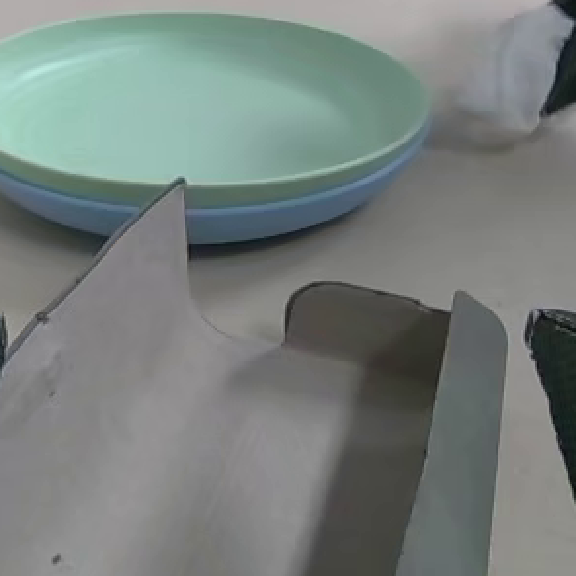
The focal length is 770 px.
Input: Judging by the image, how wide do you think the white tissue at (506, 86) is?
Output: 3.1 centimeters.
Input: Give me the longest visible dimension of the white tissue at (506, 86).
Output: 5.2 centimeters.
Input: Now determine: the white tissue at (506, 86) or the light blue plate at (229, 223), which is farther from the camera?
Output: The white tissue.
